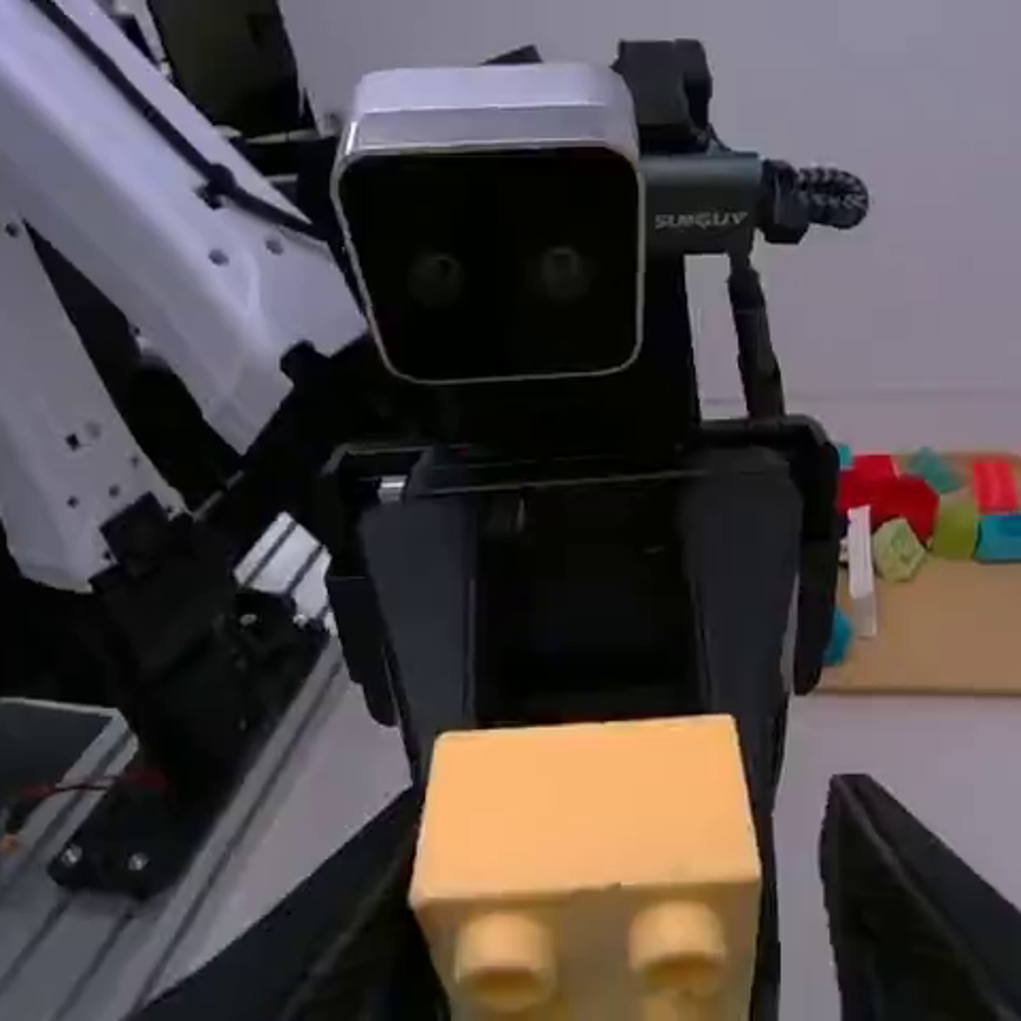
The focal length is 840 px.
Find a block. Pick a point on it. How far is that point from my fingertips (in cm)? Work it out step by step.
Where the fingertips would meet: at (642, 826), depth ≈ 9.5 cm
Block: at (588, 873), depth ≈ 7.5 cm
Ahead = object depth − fingertip depth = 7.5 − 9.5 = -2.0 cm
Right of the fingertips ≈ -0.5 cm
Down from the fingertips ≈ -0.3 cm
Straight-line distance = √(ahead² + right² + down²) = √((-2.0)² + (-0.5)² + (-0.3)²) = 2.1 cm
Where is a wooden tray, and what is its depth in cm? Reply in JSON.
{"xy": [966, 628], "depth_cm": 55.6}
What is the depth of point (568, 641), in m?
0.164
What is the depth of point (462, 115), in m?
0.111
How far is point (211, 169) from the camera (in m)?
0.262
